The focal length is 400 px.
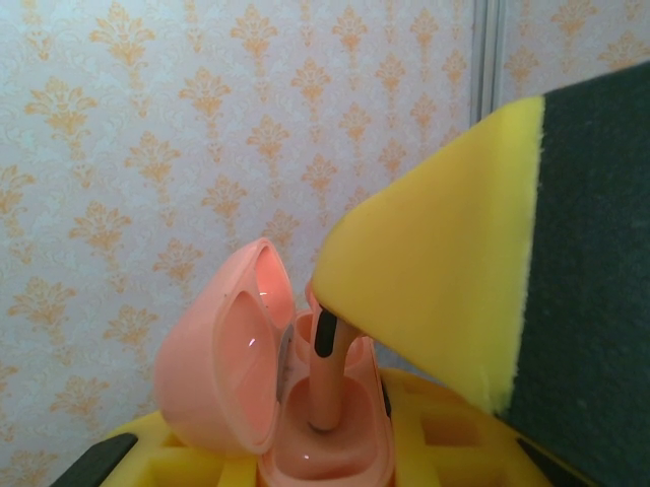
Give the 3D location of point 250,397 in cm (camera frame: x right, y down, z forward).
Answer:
(-1.1, 2.5, 6.5)

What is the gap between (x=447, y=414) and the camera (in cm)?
6.7

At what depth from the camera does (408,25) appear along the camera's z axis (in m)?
0.587

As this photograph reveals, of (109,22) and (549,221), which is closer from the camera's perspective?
(549,221)

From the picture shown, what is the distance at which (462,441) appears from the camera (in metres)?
0.067

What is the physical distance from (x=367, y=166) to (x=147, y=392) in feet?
1.434

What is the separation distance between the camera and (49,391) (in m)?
0.437

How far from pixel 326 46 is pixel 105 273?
39.1 cm

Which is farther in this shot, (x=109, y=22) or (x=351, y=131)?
(x=351, y=131)

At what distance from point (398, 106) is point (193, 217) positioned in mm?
357

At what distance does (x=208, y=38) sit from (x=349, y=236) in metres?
0.455

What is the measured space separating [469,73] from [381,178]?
0.255 m

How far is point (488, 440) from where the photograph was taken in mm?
60

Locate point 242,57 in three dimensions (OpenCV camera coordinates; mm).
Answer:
(-91, -218, 463)

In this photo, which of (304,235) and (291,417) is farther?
(304,235)

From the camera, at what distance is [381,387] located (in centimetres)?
7.5

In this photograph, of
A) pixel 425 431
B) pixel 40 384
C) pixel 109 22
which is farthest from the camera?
pixel 40 384

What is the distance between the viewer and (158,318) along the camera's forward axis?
48.8 centimetres

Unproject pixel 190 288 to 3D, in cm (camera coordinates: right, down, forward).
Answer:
(-16.3, 5.6, 50.2)

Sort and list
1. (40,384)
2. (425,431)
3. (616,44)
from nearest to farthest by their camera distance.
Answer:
(425,431)
(40,384)
(616,44)

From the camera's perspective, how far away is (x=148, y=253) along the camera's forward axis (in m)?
0.462

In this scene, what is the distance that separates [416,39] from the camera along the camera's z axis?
60.2cm

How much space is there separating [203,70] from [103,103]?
112 millimetres
